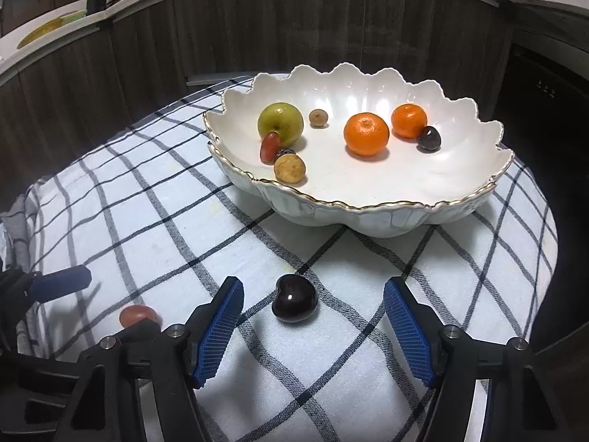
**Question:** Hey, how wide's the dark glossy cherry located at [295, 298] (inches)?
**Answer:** 0.9 inches

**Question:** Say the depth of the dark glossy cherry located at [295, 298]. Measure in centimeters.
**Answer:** 13.2 centimeters

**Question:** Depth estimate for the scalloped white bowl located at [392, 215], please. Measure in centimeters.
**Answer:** 12.2 centimeters

